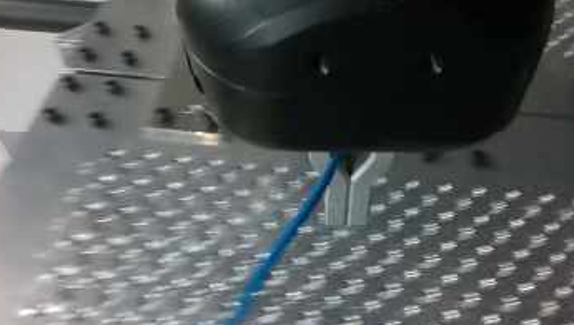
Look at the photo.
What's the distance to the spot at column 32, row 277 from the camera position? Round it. About 0.26 meters
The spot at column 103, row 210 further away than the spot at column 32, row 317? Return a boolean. True
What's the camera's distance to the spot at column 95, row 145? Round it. About 0.32 meters
